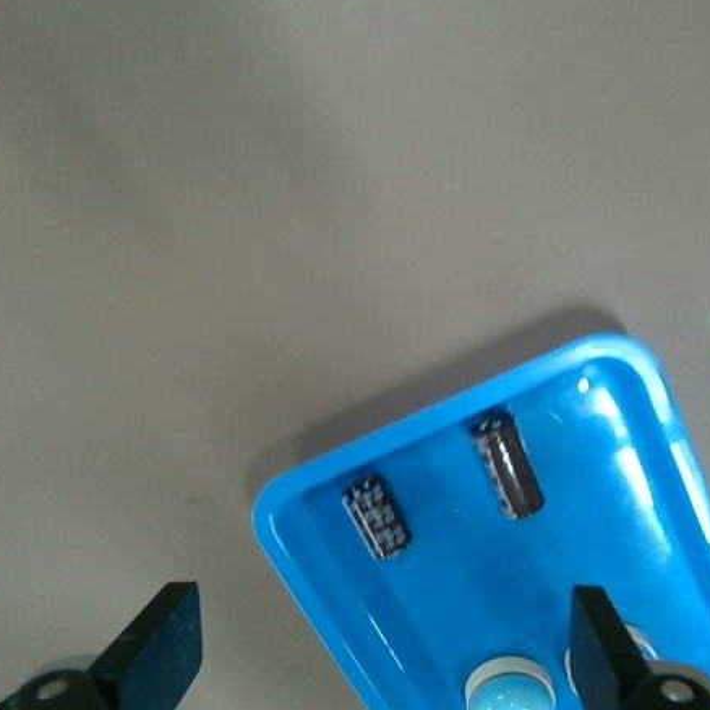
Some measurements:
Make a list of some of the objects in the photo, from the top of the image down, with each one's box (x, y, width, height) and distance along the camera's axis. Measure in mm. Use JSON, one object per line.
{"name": "black battery", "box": [470, 412, 75, 107], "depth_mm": 370}
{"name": "black battery", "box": [342, 475, 70, 86], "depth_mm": 383}

